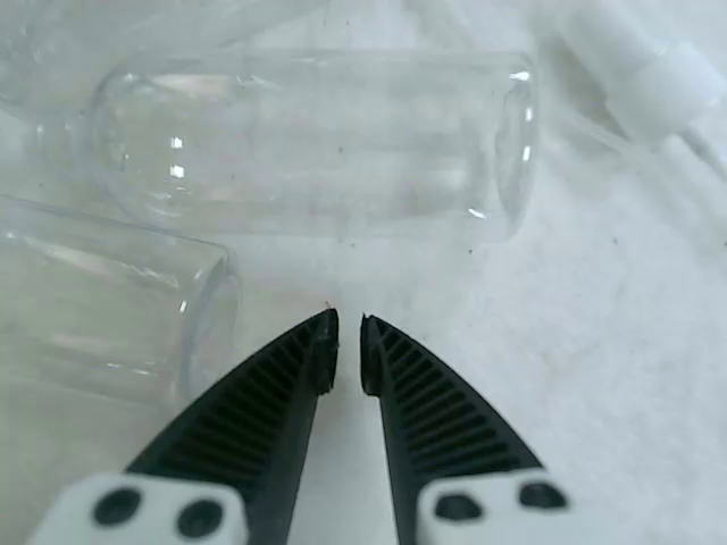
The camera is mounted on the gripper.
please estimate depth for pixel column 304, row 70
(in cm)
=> It's roughly 16 cm from the lens.
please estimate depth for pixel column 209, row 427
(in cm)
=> It's roughly 9 cm from the lens.
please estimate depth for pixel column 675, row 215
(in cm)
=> It's roughly 16 cm from the lens.
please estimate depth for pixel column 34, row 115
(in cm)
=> It's roughly 16 cm from the lens.
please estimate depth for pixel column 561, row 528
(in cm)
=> It's roughly 7 cm from the lens.
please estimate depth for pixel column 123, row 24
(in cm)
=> It's roughly 16 cm from the lens.
